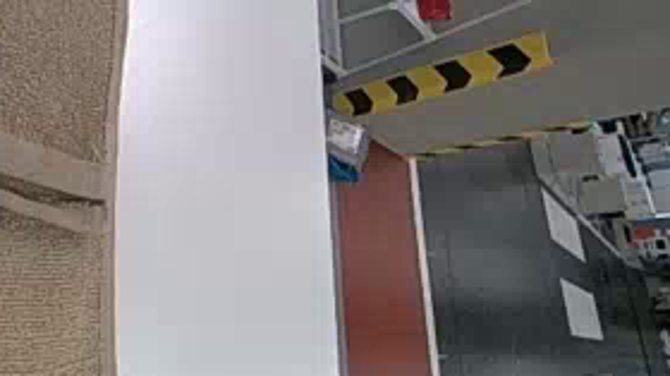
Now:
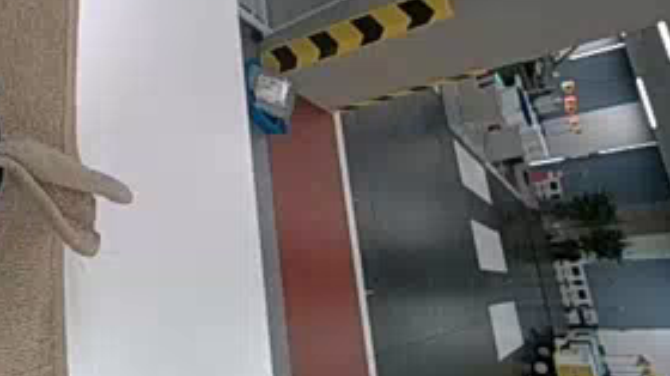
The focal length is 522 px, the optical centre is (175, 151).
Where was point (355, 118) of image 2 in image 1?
[433, 166]
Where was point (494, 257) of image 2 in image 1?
[588, 322]
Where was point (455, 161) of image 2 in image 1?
[544, 214]
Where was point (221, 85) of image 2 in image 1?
[300, 185]
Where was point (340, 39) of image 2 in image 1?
[422, 85]
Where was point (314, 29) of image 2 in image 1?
[393, 73]
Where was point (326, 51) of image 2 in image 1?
[405, 96]
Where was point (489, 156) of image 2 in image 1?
[583, 209]
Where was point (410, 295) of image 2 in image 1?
[489, 362]
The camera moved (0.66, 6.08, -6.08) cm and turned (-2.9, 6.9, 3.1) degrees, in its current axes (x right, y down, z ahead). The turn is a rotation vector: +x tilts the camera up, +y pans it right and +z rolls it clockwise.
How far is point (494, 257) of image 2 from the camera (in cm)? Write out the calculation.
Match in image 1: (588, 322)
Lens distortion: small
Corrected for the turn = (588, 322) rotated by (2.9, -6.9, -3.1) degrees = (497, 262)
Shift in y = 262 − 257 = 5 px, too small to triangulate
Depth ≈ 641.1 cm
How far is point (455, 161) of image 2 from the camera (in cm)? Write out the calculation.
Match in image 1: (544, 214)
Lens distortion: small
Corrected for the turn = (544, 214) rotated by (2.9, -6.9, -3.1) degrees = (458, 167)
Shift in y = 167 − 161 = 6 px, too small to triangulate
Depth ≈ 592.3 cm
